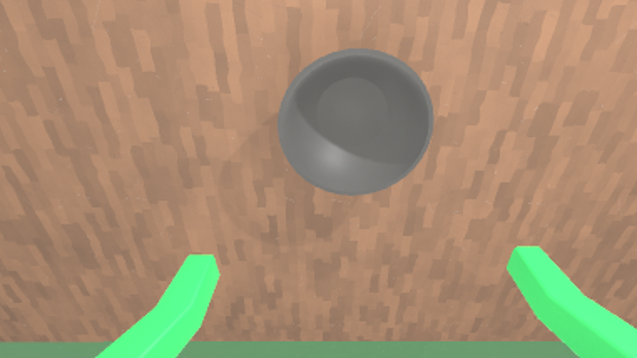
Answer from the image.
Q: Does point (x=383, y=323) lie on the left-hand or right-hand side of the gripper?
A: right
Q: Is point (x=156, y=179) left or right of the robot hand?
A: left
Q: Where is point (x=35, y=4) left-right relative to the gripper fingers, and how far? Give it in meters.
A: left by 0.198
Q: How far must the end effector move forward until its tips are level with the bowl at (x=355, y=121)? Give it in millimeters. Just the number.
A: 145
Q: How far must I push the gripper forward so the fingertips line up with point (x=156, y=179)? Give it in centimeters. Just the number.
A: 14.7
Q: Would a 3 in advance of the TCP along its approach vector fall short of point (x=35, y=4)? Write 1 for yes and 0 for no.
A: 1
